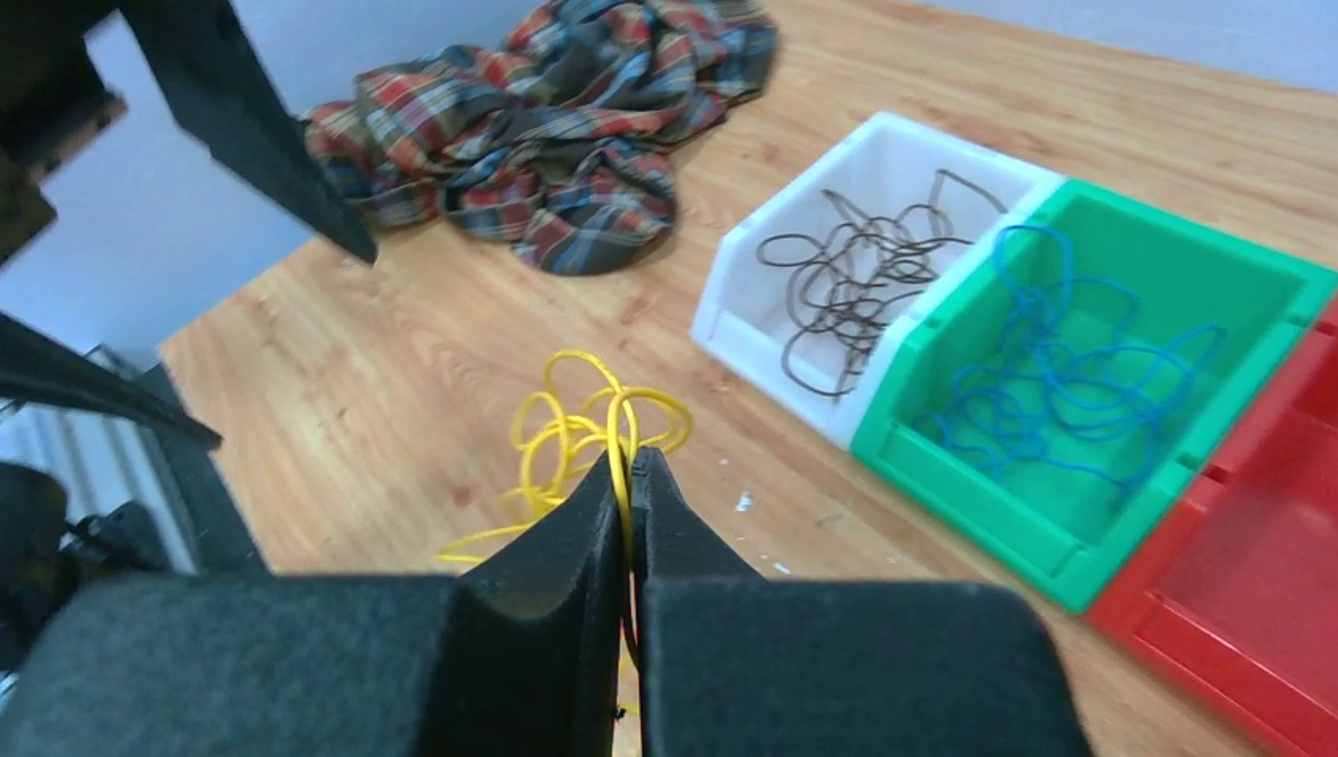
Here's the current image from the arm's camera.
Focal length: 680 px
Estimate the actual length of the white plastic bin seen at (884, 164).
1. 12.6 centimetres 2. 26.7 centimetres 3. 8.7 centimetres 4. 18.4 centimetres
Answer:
4
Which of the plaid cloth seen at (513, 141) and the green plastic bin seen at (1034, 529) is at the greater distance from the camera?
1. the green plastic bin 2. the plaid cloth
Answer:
2
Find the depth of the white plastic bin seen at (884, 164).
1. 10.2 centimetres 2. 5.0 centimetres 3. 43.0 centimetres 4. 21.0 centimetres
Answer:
3
